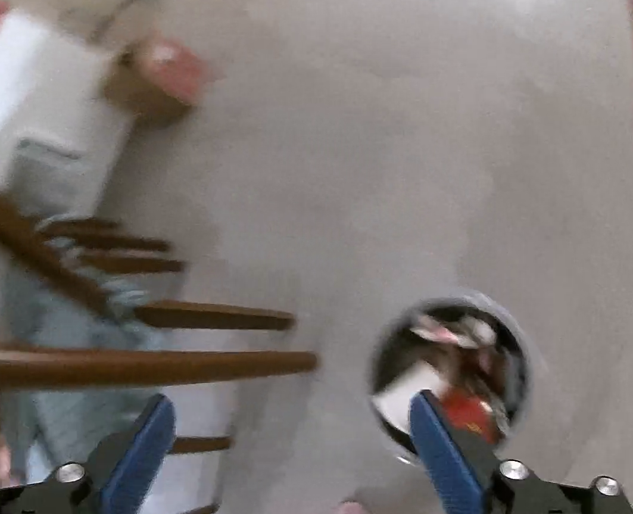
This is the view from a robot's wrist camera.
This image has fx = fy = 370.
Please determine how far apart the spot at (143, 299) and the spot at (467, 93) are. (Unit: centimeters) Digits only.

83.5

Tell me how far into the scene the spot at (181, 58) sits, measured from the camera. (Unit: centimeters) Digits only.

123.6

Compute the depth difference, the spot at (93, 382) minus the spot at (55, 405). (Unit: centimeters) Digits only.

-17.2

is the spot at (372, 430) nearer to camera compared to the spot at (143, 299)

Nope.

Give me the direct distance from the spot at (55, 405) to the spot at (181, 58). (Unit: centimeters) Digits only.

129.4

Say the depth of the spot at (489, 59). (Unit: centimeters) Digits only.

75.5

